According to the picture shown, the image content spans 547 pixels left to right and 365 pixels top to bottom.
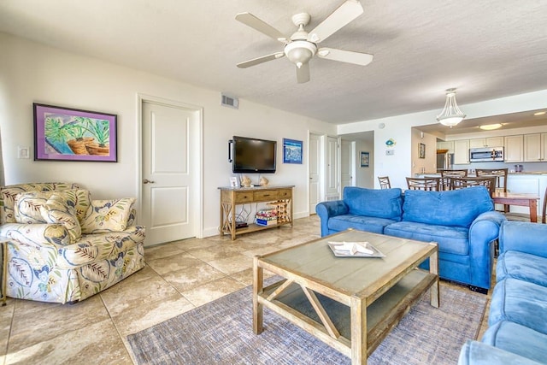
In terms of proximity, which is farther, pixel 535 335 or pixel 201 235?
pixel 201 235

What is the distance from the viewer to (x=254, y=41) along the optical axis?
7.76 feet

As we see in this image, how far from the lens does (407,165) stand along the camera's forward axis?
5324 millimetres

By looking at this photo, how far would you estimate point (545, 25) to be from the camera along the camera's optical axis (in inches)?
83.4

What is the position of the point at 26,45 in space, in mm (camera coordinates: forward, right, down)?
(2391, -2497, -1380)

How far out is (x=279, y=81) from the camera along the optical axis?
341cm

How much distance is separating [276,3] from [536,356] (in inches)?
93.5

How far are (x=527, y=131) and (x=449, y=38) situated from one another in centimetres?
617

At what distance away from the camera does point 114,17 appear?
2.03 meters

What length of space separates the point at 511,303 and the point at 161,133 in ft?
12.4

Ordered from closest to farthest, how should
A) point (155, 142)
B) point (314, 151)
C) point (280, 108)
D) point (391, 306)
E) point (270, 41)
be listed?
1. point (391, 306)
2. point (270, 41)
3. point (155, 142)
4. point (280, 108)
5. point (314, 151)

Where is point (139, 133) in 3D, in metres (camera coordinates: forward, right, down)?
(3.12, -1.76, -0.64)

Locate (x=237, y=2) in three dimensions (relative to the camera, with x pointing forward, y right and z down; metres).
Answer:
(1.84, -0.28, -1.40)

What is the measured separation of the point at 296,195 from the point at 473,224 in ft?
11.5

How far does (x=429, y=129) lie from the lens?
568 cm

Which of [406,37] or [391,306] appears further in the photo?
[406,37]

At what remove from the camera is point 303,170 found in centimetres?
548

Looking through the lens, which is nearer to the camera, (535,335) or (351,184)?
(535,335)

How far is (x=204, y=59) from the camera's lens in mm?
2764

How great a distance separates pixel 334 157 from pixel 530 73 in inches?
152

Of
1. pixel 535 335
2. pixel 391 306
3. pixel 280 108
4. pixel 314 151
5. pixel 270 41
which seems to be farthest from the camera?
pixel 314 151

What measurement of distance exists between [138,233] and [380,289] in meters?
2.30

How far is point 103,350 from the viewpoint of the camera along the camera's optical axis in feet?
4.59
